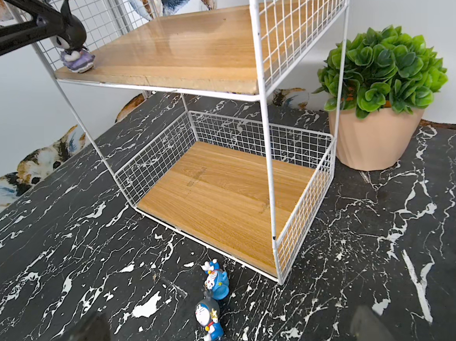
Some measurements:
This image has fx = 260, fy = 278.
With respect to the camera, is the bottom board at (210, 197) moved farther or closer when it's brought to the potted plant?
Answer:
Closer
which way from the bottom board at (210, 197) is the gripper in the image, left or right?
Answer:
Right
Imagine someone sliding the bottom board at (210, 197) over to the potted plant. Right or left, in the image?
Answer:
Right
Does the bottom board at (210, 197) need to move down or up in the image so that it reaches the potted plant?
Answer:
Up
